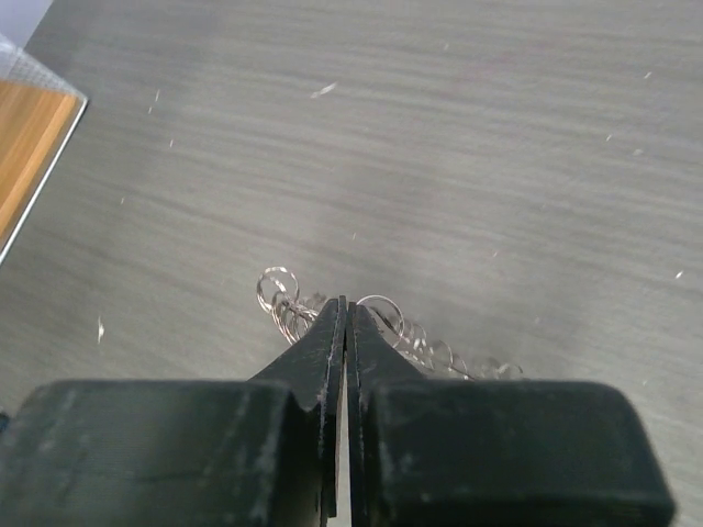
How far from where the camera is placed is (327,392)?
0.08m

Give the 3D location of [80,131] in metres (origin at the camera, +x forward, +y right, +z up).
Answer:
(0.458, -0.293, 0.142)

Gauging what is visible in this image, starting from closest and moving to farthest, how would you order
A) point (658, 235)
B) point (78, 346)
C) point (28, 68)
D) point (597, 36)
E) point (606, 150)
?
1. point (658, 235)
2. point (606, 150)
3. point (597, 36)
4. point (78, 346)
5. point (28, 68)

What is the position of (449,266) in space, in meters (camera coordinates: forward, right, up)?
(0.311, 0.070, -0.002)

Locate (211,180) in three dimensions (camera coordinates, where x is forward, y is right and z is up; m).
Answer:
(0.391, -0.129, 0.075)

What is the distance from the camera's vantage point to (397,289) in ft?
1.04

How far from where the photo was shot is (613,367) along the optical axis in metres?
0.27

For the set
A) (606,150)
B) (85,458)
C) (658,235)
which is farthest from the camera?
(606,150)

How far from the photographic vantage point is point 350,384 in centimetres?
8.2

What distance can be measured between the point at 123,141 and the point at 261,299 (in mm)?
245

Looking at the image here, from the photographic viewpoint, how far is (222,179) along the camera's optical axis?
0.39 meters

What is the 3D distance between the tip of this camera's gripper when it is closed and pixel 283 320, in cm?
18.8

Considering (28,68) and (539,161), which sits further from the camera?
(28,68)

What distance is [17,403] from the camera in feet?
1.24

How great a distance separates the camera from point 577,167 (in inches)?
12.11

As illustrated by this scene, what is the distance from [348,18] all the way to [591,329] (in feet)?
1.13

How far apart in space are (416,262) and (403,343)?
2.34 inches

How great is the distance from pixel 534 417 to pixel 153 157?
45.5 centimetres

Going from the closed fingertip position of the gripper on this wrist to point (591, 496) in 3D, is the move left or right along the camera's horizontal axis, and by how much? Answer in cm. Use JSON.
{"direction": "right", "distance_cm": 1.9}

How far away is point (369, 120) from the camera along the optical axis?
0.37 meters

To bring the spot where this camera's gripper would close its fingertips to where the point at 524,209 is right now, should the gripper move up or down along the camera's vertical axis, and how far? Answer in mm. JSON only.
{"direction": "up", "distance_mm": 57}

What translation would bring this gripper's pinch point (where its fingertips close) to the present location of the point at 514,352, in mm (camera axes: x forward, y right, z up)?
(133, 109, -41)

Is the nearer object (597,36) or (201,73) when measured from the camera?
(597,36)

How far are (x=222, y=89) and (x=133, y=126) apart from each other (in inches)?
4.08

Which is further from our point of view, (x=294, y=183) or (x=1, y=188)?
(x=1, y=188)

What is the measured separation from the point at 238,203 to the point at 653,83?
0.34 metres

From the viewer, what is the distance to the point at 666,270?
27.4 centimetres
